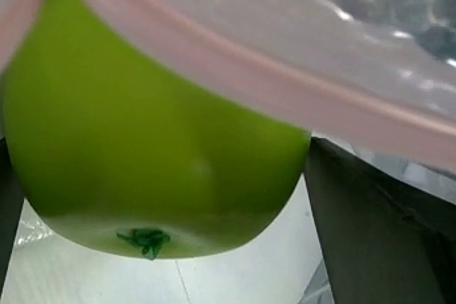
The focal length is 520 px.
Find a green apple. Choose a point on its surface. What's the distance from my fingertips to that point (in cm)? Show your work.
Where the fingertips would meet: at (168, 151), depth ~ 14.9 cm
Green apple: at (146, 146), depth ~ 11.0 cm
Forward = object depth - fingertip depth = 11.0 - 14.9 = -3.9 cm
Right of the fingertips ~ -0.4 cm
Down from the fingertips ~ -0.6 cm
Total distance = sqrt(forward**2 + right**2 + down**2) = sqrt((-3.9)**2 + (-0.4)**2 + (-0.6)**2) = 4.0 cm
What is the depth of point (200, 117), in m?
0.111
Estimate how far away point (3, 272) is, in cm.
12.9
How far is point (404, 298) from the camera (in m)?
0.088
